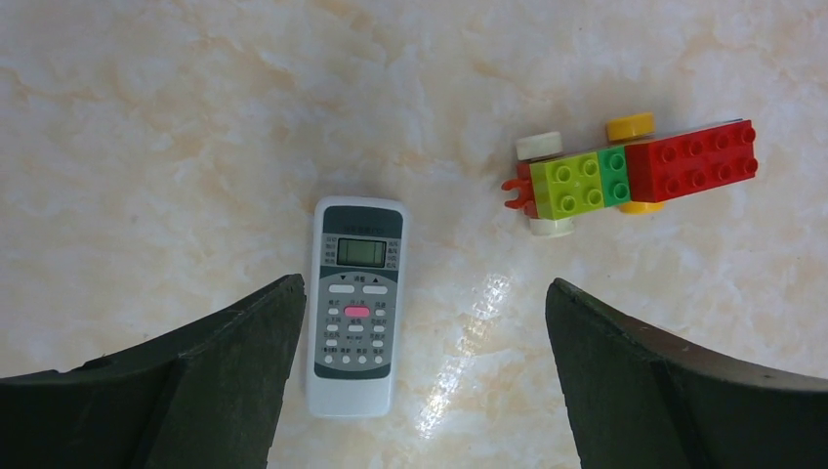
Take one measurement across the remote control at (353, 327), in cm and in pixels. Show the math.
Real size ≈ 13.3 cm
Edge pixels: (347, 416), (362, 197)
Apparent size = √((362 - 347)² + (416 - 197)²) = 220 px
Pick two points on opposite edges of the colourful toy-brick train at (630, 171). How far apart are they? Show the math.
Real size ≈ 6.0 cm
Edge pixels: (620, 119), (639, 213)
Apparent size = √((639 - 620)² + (213 - 119)²) = 96 px
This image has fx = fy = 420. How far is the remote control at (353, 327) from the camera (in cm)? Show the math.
Distance from the camera = focal length × real size / apparent size = 420 × 13.3 / 220 = 25.4 cm
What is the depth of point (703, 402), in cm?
6.5
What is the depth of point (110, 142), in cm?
22.6
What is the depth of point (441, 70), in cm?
25.4
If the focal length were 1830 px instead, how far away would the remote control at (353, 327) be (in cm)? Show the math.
Distance from the camera = focal length × real size / apparent size = 1830 × 13.3 / 220 = 110.6 cm
